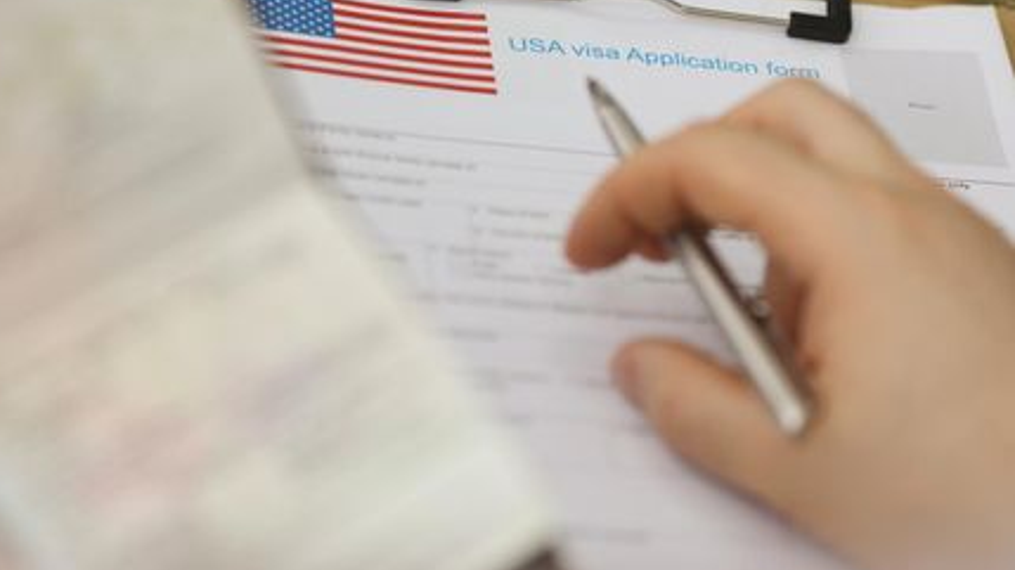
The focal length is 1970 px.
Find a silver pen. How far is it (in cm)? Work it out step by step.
Location: (722, 292)
Edge pixels: (590, 79), (803, 429)
Size in pixels = sqrt((803 - 590)**2 + (429 - 79)**2) = 410 px
Physical size ~ 8.9 cm
Depth = focal length * physical size / size in pixels = 1970 * 8.9 / 410 = 42.8 cm
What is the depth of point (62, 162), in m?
0.352
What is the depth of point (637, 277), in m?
0.481
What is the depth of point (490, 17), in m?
0.528
